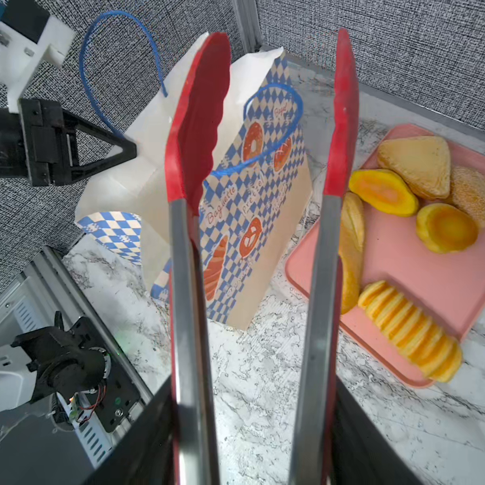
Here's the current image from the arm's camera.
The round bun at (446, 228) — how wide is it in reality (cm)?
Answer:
9.2
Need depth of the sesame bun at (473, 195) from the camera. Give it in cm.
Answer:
41.4
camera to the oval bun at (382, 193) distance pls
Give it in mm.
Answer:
462
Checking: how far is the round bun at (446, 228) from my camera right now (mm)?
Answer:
406
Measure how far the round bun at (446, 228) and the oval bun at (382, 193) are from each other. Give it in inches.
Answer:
4.1
